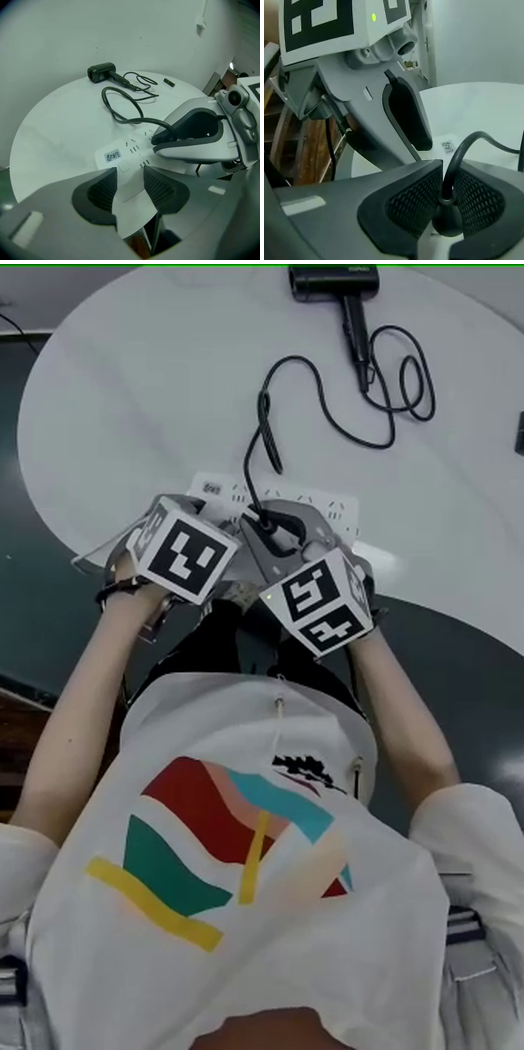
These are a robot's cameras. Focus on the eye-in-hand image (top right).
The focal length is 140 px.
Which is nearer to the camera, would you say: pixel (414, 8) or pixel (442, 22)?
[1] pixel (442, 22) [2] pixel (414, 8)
1
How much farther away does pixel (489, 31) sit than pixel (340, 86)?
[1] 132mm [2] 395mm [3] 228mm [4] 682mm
2
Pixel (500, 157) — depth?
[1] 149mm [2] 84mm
1
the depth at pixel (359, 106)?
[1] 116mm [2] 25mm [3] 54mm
1
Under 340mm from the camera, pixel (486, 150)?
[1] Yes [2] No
1
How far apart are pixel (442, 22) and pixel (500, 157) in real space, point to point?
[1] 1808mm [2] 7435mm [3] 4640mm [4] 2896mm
1
